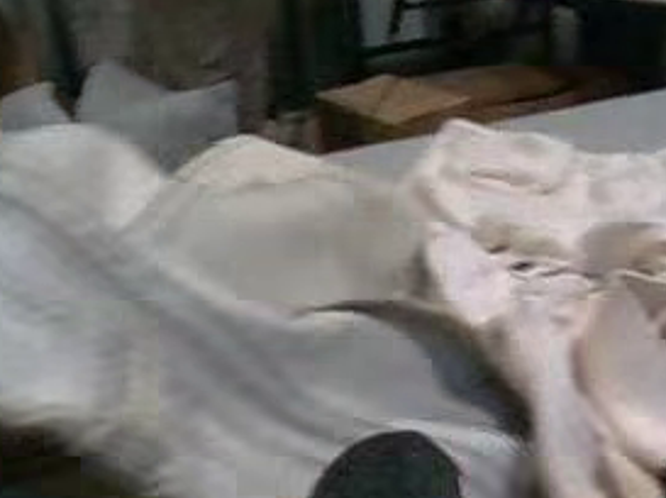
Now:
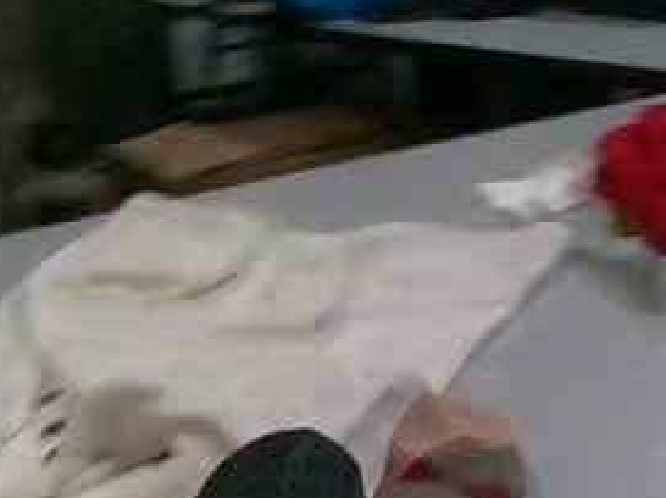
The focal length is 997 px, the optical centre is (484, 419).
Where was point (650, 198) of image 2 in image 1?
out of view
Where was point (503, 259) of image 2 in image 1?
out of view
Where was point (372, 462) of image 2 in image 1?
out of view
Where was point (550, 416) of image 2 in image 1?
out of view
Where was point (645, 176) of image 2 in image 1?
out of view
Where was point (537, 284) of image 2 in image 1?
out of view
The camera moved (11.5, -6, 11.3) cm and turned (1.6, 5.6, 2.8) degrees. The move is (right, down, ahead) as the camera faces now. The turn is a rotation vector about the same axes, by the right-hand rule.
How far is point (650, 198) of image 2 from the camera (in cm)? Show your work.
Match in image 1: out of view, so can't triangulate
Depth ≈ 52.5 cm
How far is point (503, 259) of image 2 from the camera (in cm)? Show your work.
Match in image 1: out of view, so can't triangulate
Depth ≈ 55.5 cm
